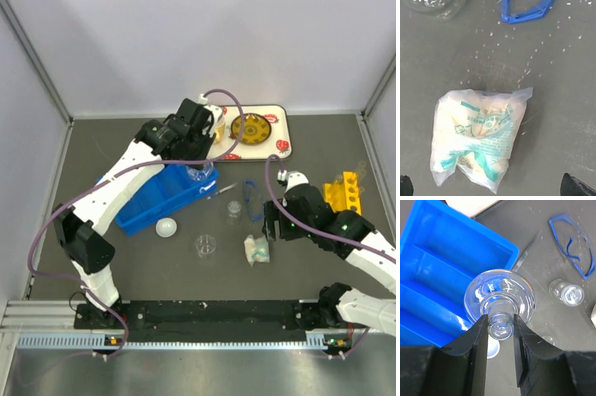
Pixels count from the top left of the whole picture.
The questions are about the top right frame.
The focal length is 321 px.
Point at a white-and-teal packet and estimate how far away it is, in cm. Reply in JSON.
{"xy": [475, 139], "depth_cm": 26.3}
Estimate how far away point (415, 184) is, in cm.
32.2
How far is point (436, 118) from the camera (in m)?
0.273
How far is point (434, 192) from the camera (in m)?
0.320
